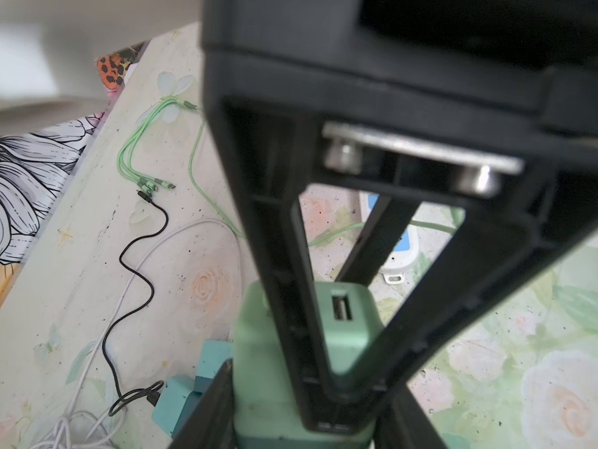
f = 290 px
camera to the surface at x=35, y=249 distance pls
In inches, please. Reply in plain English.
The surface at x=35, y=249 has a depth from the camera of 18.5 inches.
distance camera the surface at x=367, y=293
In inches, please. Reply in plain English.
The surface at x=367, y=293 appears at a camera distance of 3.4 inches.
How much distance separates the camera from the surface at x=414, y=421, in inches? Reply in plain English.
The surface at x=414, y=421 appears at a camera distance of 2.7 inches.
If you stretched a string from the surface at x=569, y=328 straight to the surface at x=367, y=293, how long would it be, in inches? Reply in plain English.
The 3D distance between the surface at x=569, y=328 and the surface at x=367, y=293 comes to 10.4 inches.
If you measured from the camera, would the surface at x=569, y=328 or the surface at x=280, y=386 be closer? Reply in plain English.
Between the surface at x=280, y=386 and the surface at x=569, y=328, the nearer to the camera turns out to be the surface at x=280, y=386.
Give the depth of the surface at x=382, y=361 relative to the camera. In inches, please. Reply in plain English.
The camera sees the surface at x=382, y=361 at a depth of 2.6 inches.
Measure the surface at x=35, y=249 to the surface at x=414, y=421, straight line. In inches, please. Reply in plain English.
Measured point to point, the surface at x=35, y=249 and the surface at x=414, y=421 are 23.4 inches apart.
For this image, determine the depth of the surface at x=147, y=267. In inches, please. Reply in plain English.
The surface at x=147, y=267 has a depth from the camera of 15.5 inches.
